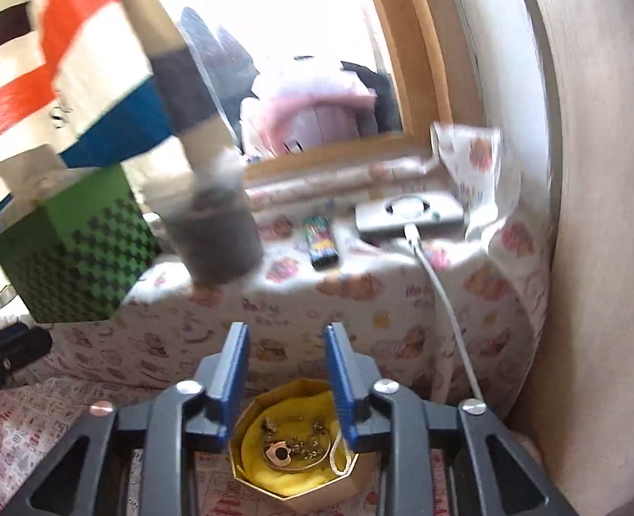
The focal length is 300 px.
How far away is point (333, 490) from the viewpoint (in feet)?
0.541

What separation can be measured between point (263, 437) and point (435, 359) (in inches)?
6.60

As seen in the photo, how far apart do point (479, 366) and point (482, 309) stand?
89 millimetres

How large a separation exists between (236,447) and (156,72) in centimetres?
30.4

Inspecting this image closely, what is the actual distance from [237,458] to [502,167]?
0.322m

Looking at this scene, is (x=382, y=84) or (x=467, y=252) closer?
(x=467, y=252)

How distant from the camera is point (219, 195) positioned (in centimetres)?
21.9

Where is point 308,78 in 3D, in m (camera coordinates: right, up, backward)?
(-0.006, 0.224, -0.324)

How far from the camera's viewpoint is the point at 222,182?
0.707 ft

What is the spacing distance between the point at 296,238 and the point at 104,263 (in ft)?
0.650

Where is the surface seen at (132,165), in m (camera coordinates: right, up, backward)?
(-0.207, 0.105, -0.279)

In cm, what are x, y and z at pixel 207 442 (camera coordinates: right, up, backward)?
(-2.7, -4.7, -6.1)

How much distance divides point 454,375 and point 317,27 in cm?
47.6

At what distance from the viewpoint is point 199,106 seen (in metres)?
0.186

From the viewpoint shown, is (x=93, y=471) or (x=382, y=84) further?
(x=382, y=84)

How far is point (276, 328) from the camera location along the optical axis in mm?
242

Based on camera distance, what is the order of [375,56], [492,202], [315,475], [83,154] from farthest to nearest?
[375,56]
[83,154]
[492,202]
[315,475]

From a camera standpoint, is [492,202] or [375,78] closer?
[492,202]

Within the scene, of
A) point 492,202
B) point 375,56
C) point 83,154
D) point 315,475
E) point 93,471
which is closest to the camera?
point 93,471

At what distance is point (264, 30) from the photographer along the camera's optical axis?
0.346m

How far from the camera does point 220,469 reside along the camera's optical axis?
22.1 centimetres

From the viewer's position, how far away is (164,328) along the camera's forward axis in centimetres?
26.2

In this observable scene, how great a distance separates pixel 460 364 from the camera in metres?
0.265
